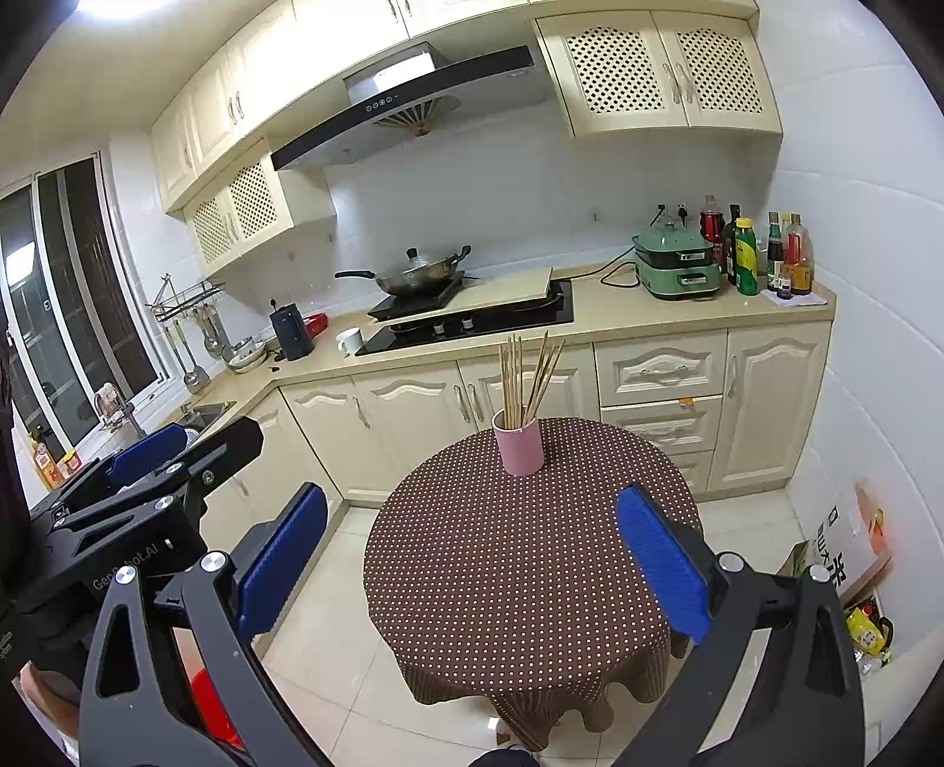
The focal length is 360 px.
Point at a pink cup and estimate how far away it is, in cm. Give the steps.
Location: (519, 446)
Edge pixels: (499, 445), (541, 438)
Size in the image = √((541 − 499)² + (445 − 438)²) = 43 px
Real size ≈ 7.8 cm
Distance from the camera = focal length × real size / size in the image = 360 × 7.8 / 43 = 65.3 cm
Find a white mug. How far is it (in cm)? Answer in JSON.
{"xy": [348, 342], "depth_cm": 126.4}
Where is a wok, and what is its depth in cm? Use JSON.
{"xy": [428, 275], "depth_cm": 119.7}
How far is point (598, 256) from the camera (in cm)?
134.6
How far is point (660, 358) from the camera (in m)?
0.922
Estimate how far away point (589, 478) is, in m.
0.610
